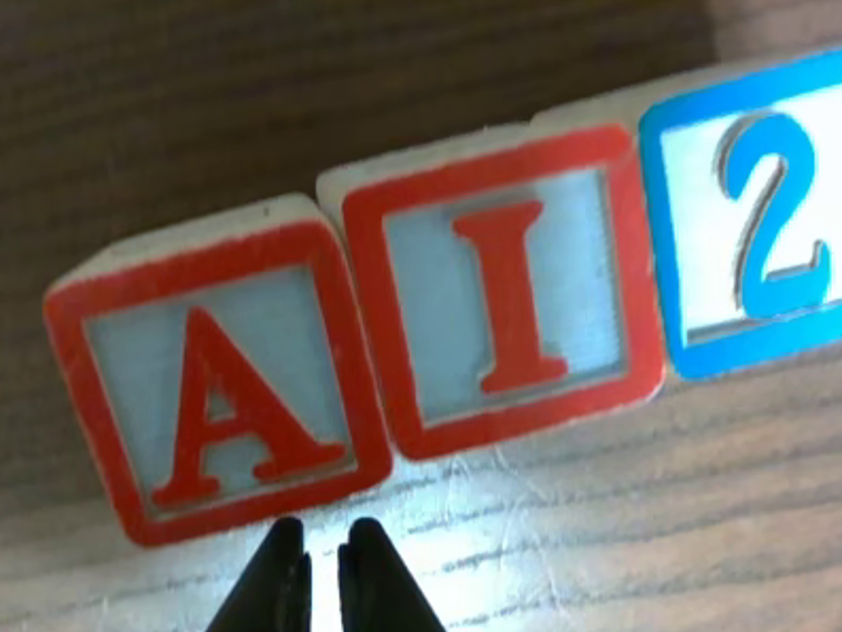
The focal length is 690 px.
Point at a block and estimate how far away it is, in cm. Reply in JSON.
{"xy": [213, 387], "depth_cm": 6.9}
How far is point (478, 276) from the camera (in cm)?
6.9
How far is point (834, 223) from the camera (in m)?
0.071
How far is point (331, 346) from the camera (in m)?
0.069
